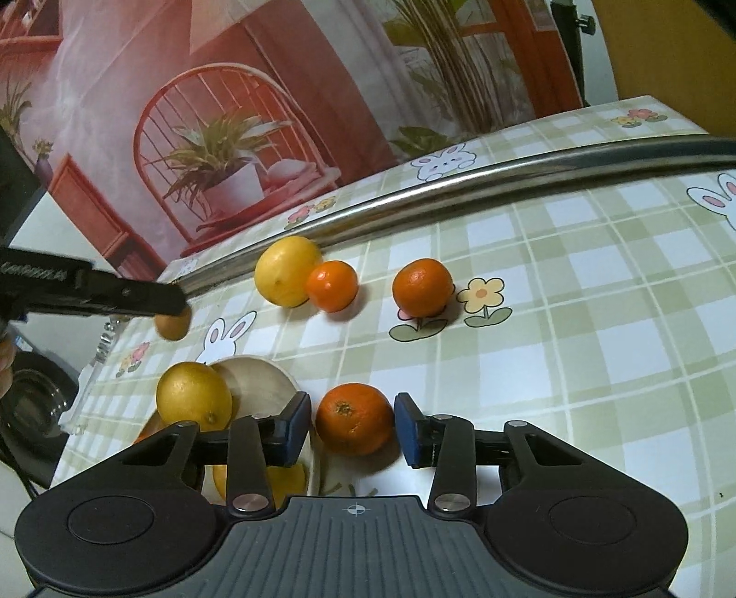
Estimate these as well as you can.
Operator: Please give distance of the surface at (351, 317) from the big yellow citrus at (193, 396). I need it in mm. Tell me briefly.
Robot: Around 122 millimetres, point to point.
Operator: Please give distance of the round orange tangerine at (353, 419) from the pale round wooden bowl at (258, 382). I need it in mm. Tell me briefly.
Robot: Around 114 millimetres, point to point.
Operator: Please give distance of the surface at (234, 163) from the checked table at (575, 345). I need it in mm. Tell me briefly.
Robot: Around 676 millimetres, point to point.
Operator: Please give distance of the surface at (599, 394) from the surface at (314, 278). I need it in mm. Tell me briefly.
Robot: Around 197 millimetres, point to point.
